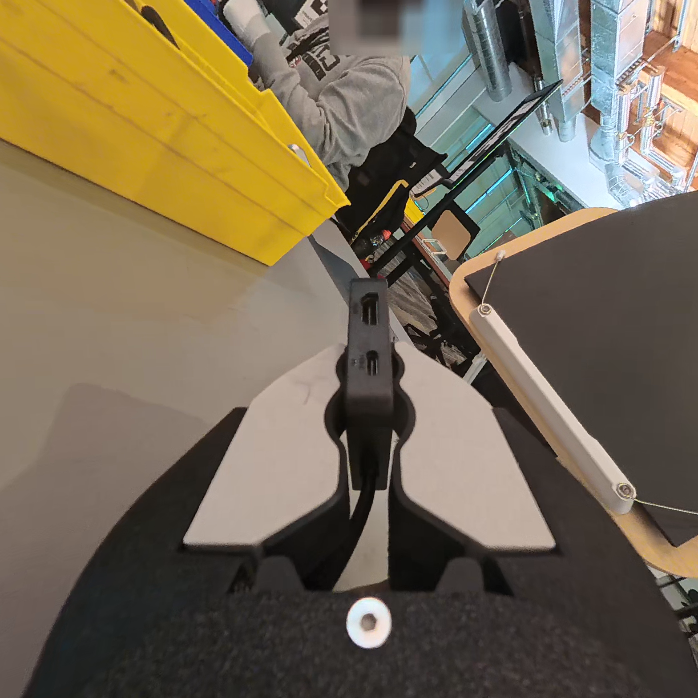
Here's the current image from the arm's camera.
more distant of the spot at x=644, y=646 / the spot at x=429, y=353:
the spot at x=429, y=353
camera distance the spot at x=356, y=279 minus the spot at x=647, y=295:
-8.7 in
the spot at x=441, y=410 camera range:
3.6 in
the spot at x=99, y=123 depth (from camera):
9.1 in
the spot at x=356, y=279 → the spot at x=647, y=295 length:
14.7 in
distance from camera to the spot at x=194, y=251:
11.7 in
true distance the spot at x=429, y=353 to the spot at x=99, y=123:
119.3 in
